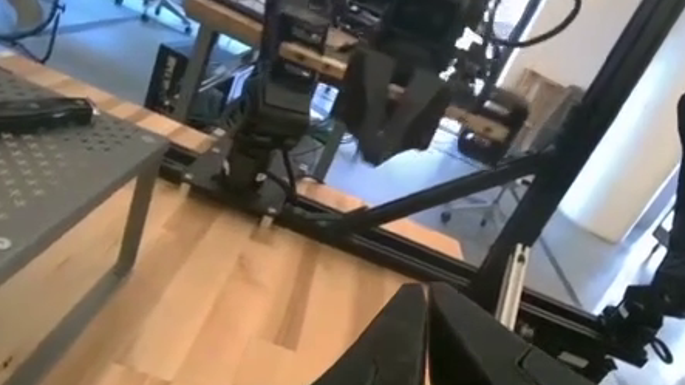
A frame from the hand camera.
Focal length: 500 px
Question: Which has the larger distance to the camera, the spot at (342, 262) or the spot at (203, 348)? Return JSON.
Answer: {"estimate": "spot at (342, 262)"}

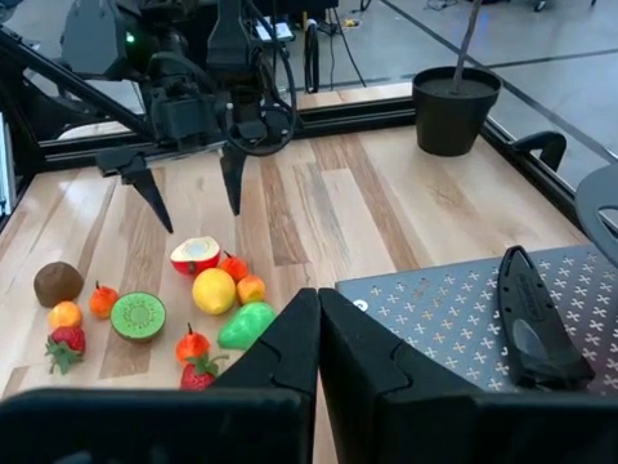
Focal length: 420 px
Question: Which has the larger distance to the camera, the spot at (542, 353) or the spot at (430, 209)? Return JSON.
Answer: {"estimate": "spot at (430, 209)"}

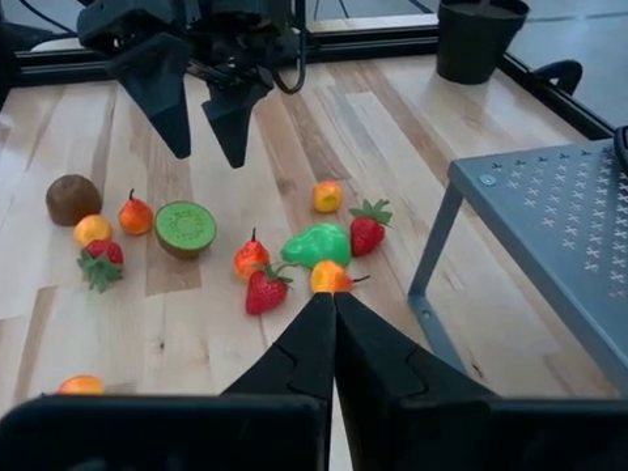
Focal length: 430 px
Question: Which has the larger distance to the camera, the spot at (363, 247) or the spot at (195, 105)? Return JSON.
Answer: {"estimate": "spot at (195, 105)"}

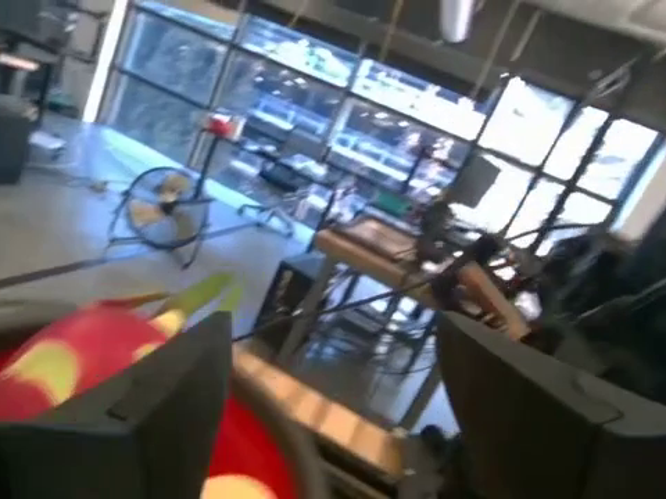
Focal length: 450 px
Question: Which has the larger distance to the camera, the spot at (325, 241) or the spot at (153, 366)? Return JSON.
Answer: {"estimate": "spot at (325, 241)"}

